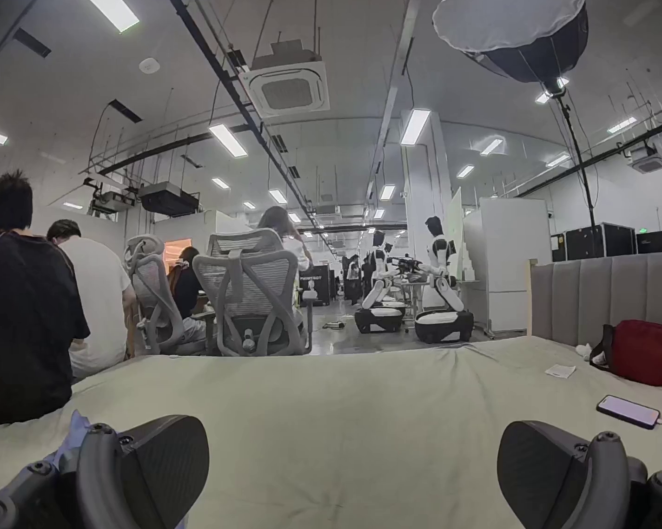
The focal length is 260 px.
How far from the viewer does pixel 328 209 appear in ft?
26.471

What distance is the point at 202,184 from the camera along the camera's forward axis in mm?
7035

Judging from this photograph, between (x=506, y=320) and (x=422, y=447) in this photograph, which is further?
(x=506, y=320)

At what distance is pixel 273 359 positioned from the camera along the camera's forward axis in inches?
40.90

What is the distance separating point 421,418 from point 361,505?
0.275 m

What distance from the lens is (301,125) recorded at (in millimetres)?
6188

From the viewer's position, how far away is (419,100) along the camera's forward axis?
17.333 ft

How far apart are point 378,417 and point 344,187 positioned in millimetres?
7975

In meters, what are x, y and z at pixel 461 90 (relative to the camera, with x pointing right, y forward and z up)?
(2.766, 4.655, 3.993)

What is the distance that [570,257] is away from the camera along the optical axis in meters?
3.170

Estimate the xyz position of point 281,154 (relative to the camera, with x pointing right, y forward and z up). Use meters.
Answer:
(-1.407, 7.072, 3.106)

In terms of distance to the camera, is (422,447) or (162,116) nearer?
(422,447)

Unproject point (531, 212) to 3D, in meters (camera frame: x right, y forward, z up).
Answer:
(2.545, 2.741, 0.762)

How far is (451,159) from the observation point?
628.9cm

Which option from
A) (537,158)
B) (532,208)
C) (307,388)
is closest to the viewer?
(307,388)

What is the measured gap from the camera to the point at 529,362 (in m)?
0.677

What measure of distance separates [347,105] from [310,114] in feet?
3.039

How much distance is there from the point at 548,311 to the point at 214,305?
1591 mm

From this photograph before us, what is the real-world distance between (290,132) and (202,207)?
10.599ft

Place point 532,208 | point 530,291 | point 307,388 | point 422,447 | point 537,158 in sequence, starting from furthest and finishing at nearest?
point 537,158, point 532,208, point 530,291, point 307,388, point 422,447

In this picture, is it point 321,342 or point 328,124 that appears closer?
point 321,342

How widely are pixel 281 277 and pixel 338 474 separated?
95.2 cm

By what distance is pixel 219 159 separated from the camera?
663.6 centimetres
